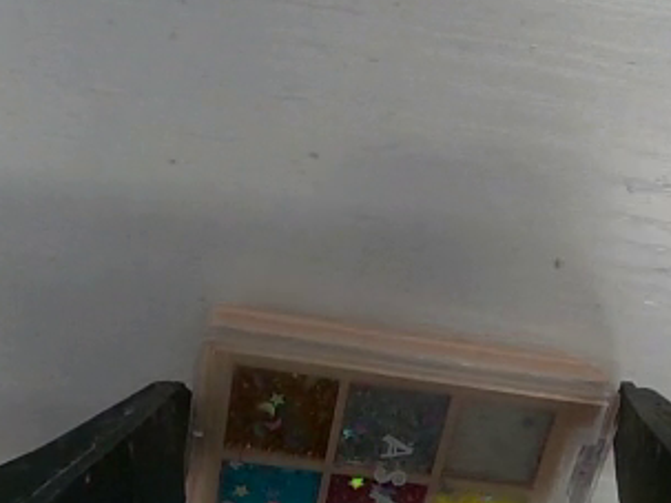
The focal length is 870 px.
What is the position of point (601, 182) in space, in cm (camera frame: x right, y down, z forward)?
(4.4, -1.1, 14.2)

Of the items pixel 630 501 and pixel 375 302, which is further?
pixel 375 302

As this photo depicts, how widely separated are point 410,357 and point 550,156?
42 millimetres

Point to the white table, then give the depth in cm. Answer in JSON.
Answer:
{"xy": [450, 36], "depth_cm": 13.6}

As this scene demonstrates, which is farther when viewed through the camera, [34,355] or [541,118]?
[34,355]

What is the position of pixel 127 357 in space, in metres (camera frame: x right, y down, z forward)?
(-0.037, 0.019, 0.161)

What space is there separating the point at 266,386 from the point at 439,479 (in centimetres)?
3.6

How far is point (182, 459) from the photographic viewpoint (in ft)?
0.477

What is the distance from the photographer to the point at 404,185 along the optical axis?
0.476ft

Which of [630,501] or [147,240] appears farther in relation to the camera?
[147,240]

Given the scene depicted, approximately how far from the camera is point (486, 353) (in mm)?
154

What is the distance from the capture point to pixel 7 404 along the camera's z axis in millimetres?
166

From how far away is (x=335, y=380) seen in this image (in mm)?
152

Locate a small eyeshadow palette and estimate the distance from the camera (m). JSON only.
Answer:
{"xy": [373, 501], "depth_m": 0.159}

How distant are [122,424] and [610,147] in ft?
0.285

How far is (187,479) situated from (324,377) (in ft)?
0.102

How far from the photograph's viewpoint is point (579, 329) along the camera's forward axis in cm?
15.1

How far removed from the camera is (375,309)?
0.153 meters

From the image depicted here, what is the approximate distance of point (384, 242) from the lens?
0.488 feet
